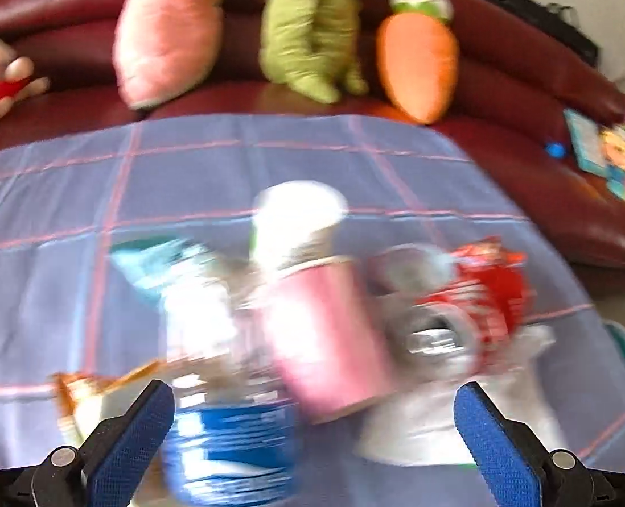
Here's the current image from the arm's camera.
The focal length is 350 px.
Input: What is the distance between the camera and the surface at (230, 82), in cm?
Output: That's 79.5cm.
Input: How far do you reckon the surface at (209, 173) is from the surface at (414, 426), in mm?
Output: roughly 329mm
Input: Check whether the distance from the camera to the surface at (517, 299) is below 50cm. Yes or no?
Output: yes
